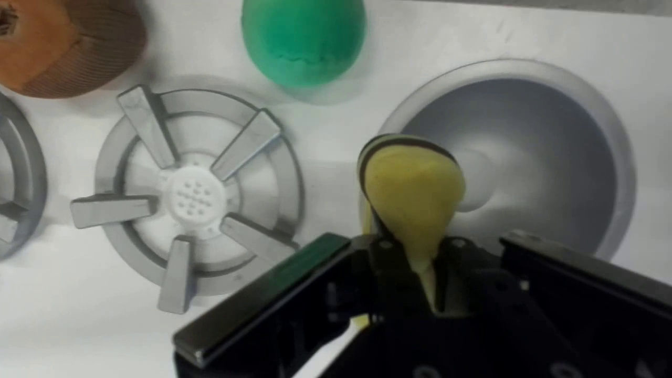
Query: Compare the depth of pixel (371, 181) and pixel (134, 335). Which is farther?
Result: Pixel (134, 335), by depth.
Query: how far away is pixel (371, 181) from pixel (465, 82)
Roughly is fine.
Result: They're about 125 mm apart.
Query: Which one is closer to the lens, pixel (41, 61) or pixel (381, 176), in this image?
Result: Closer: pixel (381, 176)
